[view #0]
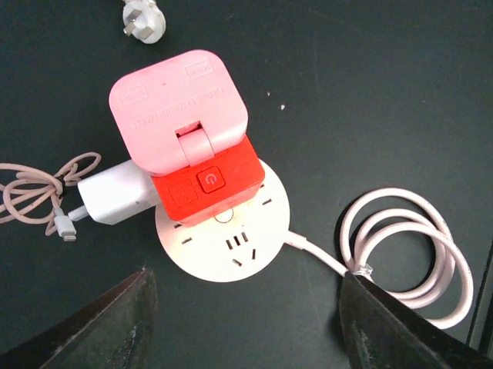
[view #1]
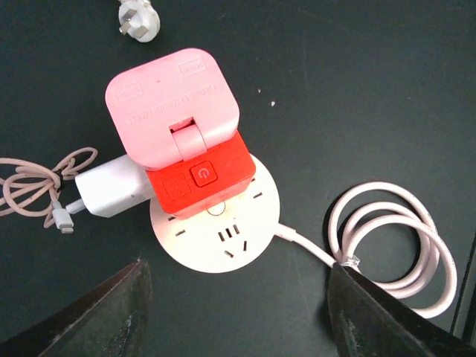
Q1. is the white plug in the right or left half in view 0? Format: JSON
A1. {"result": "left"}

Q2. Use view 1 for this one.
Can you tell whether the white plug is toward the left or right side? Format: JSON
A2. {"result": "left"}

